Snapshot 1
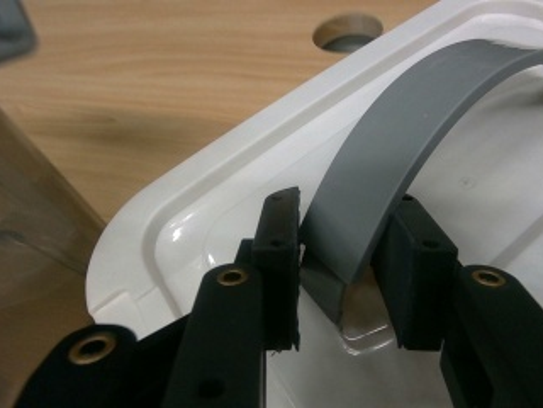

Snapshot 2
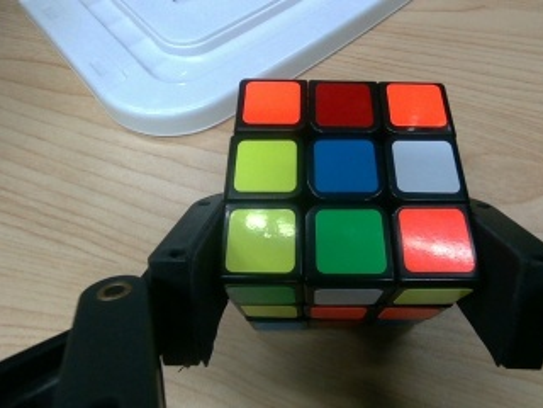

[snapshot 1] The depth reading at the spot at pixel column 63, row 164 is twenty-five centimetres.
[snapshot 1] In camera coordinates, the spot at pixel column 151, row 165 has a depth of twenty-three centimetres.
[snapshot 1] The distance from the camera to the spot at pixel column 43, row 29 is thirty-eight centimetres.
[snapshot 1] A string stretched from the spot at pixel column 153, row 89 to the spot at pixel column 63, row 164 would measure eight centimetres.
